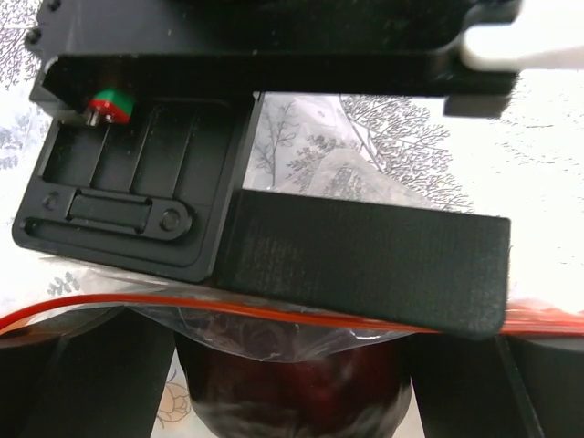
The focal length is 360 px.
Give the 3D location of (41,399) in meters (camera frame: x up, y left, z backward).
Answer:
(-0.031, 0.044, -0.063)

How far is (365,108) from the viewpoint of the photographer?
0.19m

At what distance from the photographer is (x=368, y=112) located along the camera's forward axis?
18.7cm

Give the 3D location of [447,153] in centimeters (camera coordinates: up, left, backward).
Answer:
(3.6, -8.1, -18.5)

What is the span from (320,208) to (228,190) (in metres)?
0.02

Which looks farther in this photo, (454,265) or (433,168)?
(433,168)

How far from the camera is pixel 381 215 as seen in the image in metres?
0.07

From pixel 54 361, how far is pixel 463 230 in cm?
7.8

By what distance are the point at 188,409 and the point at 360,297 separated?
0.13 m

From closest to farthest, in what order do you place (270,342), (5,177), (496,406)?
(496,406)
(270,342)
(5,177)

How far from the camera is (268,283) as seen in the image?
0.217 feet

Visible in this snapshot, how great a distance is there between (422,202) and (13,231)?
163mm

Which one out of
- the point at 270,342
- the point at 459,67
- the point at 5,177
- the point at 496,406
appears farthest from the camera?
the point at 5,177

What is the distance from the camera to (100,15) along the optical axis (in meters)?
0.06

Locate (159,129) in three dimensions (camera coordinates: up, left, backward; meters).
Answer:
(0.019, 0.028, -0.074)

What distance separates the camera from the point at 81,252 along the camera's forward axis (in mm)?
71

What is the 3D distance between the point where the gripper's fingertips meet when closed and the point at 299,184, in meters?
0.05

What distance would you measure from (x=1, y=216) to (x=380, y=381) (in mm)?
181

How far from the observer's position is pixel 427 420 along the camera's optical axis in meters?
0.11

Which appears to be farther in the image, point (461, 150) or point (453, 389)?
point (461, 150)

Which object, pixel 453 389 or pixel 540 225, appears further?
pixel 540 225

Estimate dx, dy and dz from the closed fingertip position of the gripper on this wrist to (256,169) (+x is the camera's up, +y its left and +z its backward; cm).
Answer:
(4.6, 1.6, -2.9)

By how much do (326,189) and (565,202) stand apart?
125 mm

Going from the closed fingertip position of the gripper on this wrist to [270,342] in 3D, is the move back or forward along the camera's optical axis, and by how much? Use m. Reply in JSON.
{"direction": "back", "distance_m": 0.046}

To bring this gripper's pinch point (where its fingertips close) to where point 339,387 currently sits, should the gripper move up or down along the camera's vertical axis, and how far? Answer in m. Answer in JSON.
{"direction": "down", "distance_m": 0.031}

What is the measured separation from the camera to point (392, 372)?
0.380 ft

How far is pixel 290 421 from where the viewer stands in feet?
0.36
